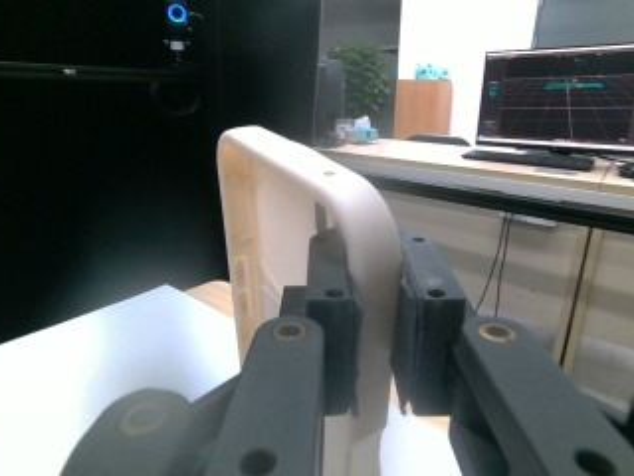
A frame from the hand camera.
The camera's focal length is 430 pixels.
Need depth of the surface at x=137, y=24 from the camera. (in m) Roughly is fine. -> Roughly 1.38 meters from the viewpoint.
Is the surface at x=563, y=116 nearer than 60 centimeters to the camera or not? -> no
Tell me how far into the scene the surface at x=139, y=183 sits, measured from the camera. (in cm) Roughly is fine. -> Looks like 152 centimeters.
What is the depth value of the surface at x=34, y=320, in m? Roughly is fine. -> About 1.36 meters from the camera.
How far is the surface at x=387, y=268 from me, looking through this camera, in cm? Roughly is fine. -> Looks like 9 centimeters.
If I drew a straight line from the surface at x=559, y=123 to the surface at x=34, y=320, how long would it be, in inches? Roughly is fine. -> I'd say 74 inches.
